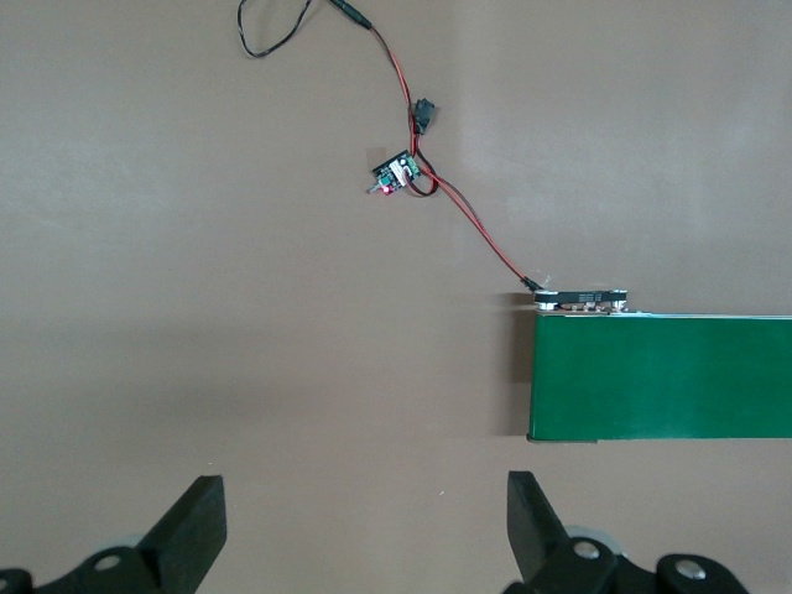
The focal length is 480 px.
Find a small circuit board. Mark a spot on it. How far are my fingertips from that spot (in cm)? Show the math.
Where the fingertips would meet: pixel (369, 483), depth ≈ 16.4 cm
Small circuit board: pixel (400, 170), depth ≈ 57.3 cm
Forward = object depth - fingertip depth = 57.3 - 16.4 = 40.9 cm
Right of the fingertips ≈ 1.1 cm
Down from the fingertips ≈ -22.0 cm
Straight-line distance = √(forward² + right² + down²) = √(40.9² + 1.1² + (-22.0)²) = 46.5 cm
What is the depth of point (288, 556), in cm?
63.9
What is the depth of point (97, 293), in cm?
58.1
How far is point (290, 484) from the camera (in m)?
0.63
